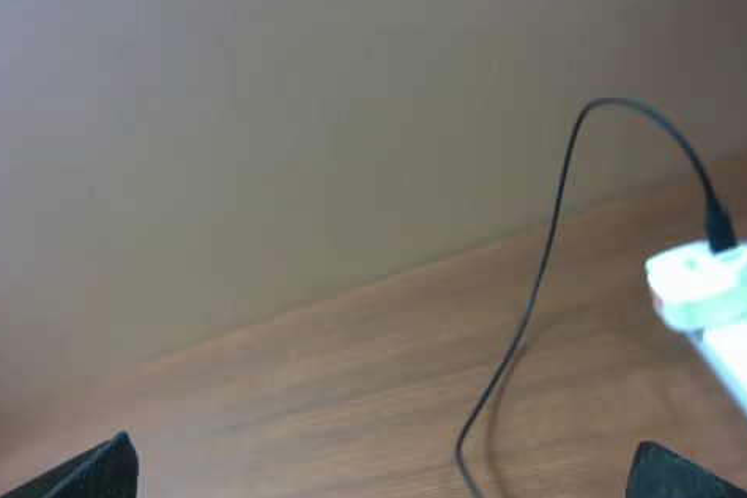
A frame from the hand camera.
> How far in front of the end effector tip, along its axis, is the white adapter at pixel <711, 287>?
about 20.2 centimeters
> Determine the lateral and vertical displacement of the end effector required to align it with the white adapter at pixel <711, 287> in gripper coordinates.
right 19.4 centimeters / down 5.9 centimeters
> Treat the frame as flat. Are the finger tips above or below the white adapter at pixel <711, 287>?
below
